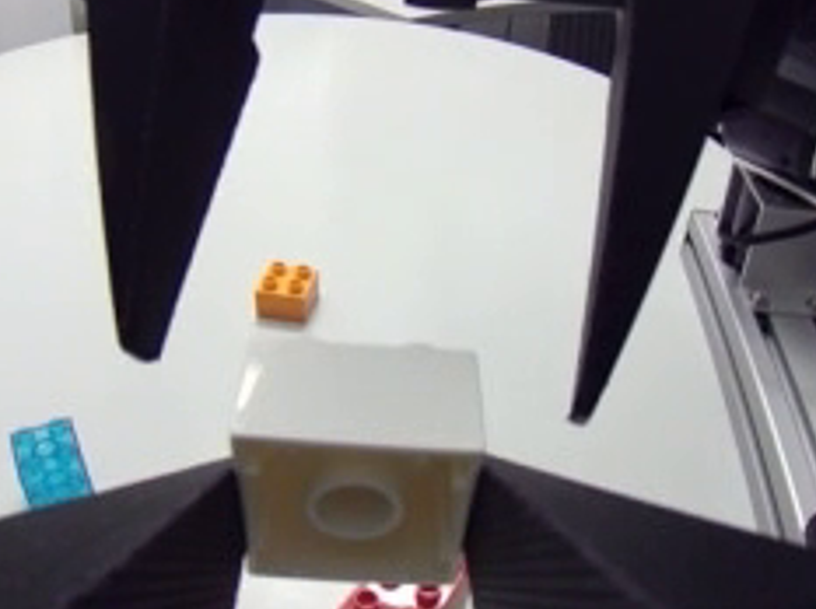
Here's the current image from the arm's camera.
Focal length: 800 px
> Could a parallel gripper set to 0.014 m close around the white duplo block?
No.
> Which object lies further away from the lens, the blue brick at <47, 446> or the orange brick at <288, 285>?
orange brick
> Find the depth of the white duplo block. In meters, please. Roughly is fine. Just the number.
0.10
